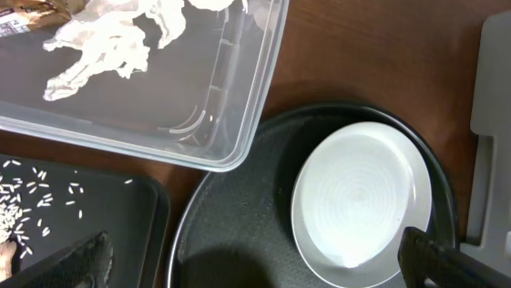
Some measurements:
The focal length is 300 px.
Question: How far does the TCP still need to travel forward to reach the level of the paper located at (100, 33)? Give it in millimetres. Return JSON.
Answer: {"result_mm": 170}

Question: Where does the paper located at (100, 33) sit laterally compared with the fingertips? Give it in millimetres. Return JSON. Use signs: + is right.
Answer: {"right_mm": -122}

